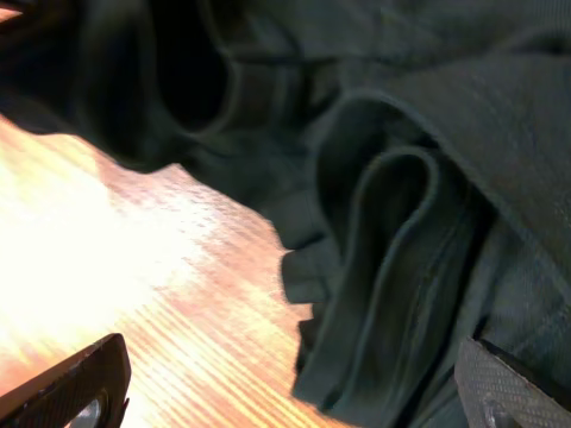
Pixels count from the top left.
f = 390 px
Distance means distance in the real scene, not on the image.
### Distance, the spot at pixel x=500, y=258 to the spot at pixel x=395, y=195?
40 mm

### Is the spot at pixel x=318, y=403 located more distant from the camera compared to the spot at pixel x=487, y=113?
yes

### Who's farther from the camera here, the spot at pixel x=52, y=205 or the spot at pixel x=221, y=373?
the spot at pixel x=52, y=205

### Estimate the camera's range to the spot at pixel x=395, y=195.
108 mm

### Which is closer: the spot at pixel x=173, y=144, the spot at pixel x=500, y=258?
the spot at pixel x=500, y=258

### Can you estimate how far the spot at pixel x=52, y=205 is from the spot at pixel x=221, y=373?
156 mm

